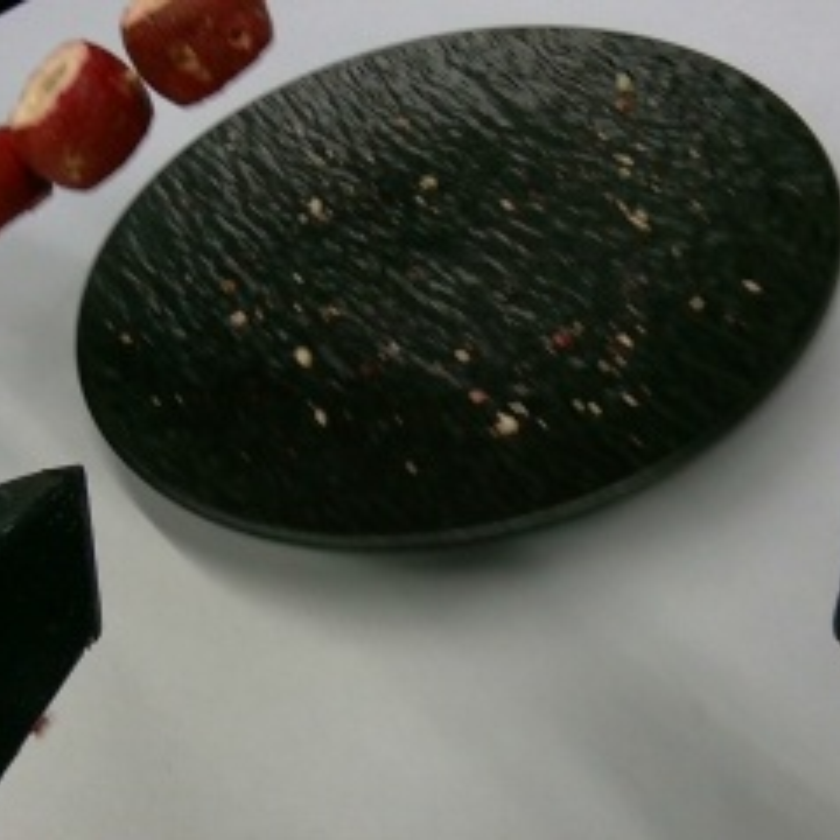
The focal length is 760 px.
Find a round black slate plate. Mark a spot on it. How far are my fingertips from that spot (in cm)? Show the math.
Where the fingertips would meet: at (454, 463), depth ~ 11.2 cm
Round black slate plate: at (460, 288), depth ~ 21.2 cm
Forward = object depth - fingertip depth = 21.2 - 11.2 = 10.0 cm
Right of the fingertips ~ 1.0 cm
Down from the fingertips ~ -4.3 cm
Distance = sqrt(forward**2 + right**2 + down**2) = sqrt(10.0**2 + 1.0**2 + (-4.3)**2) = 10.9 cm
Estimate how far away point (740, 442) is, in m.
0.175
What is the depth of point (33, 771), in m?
0.163
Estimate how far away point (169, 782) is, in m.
0.155
